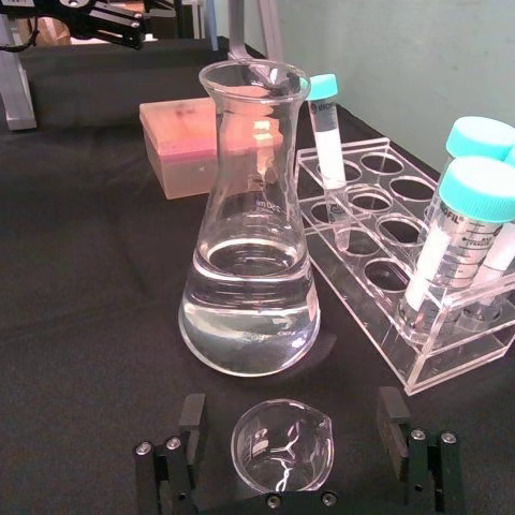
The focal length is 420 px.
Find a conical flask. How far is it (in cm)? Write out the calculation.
Pixel: (249, 310)
Opposite edges: (249, 60), (249, 376)
Apparent span = 376 - 60 = 316 px
Actual span: about 15.6 cm
Distance from the camera = focal length * actual span / apparent span = 420 * 15.6 / 316 = 20.7 cm
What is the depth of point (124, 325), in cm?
25.8
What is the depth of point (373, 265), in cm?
27.5
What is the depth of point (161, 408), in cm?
21.9
